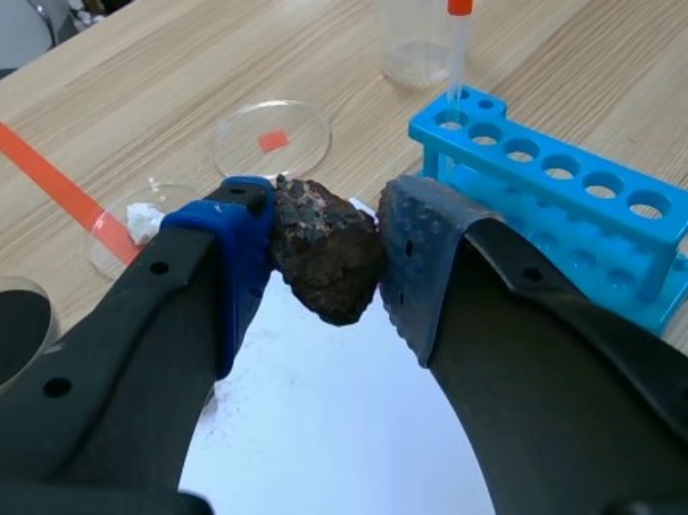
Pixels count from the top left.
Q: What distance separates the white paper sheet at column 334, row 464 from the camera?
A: 30.8 cm.
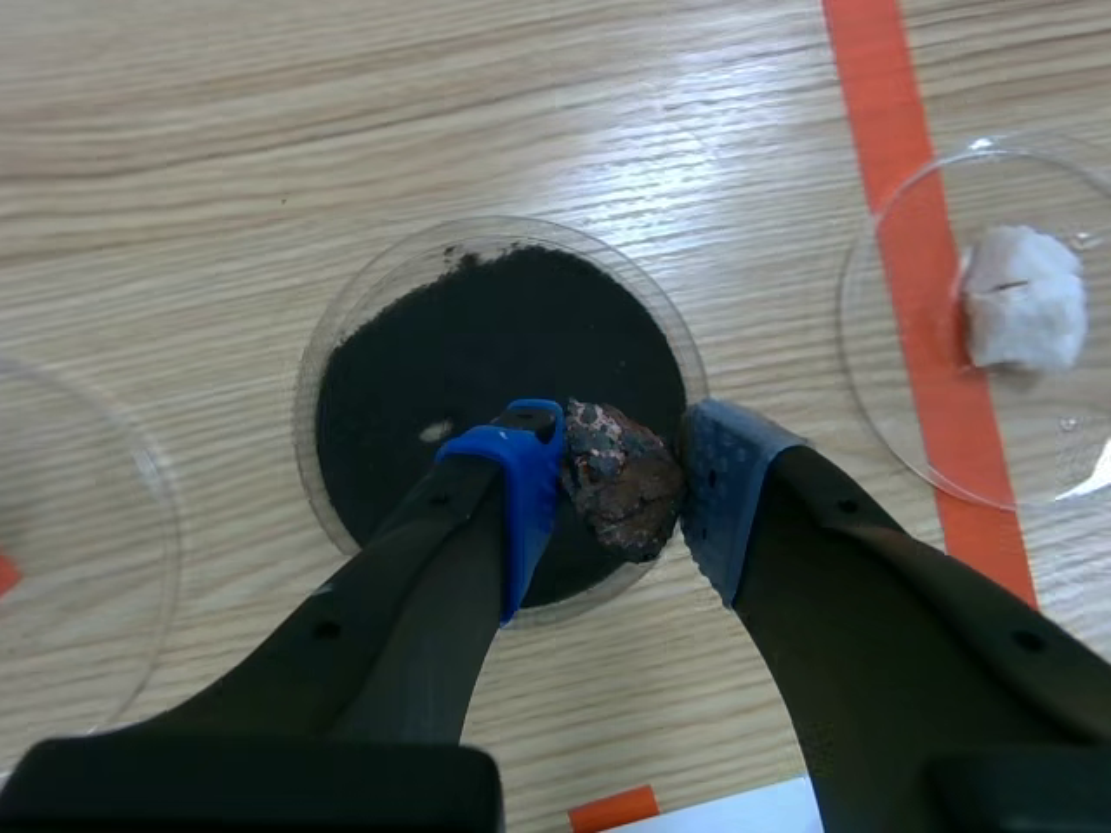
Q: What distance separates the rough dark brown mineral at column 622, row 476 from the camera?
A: 13.4 cm.
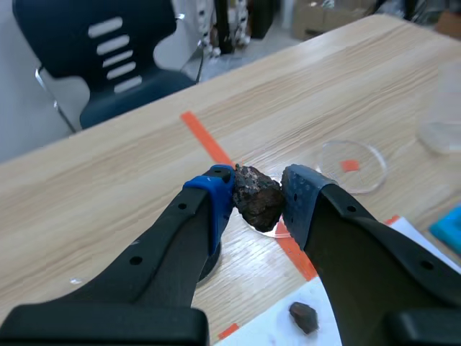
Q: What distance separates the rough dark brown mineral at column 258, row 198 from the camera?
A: 13.2 cm.
